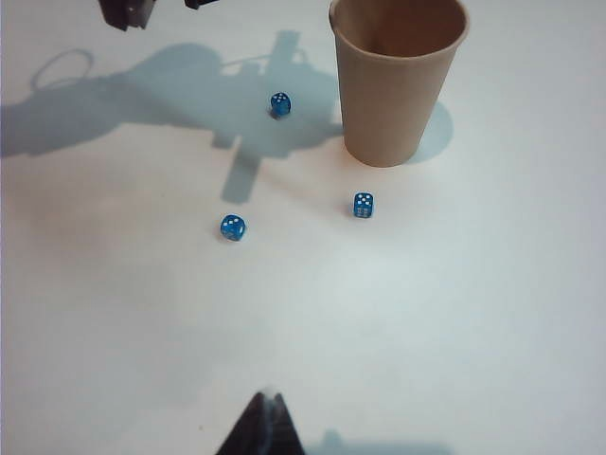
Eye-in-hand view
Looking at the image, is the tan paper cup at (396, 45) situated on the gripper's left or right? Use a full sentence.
With respect to the fingers, the tan paper cup at (396, 45) is located on the right.
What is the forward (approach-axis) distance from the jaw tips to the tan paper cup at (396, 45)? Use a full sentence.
Only counting the approach direction, the tan paper cup at (396, 45) is forward of the fingertip plane by 23 centimeters.
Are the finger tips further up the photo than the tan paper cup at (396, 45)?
No.
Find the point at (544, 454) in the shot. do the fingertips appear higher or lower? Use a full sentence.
In the shot, the fingertips appear higher than the point at (544, 454).
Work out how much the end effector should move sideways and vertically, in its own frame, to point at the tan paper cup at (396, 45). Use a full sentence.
The in-plane displacement from the gripper axis to the tan paper cup at (396, 45) amounts to 6 centimeters right and 4 centimeters up.
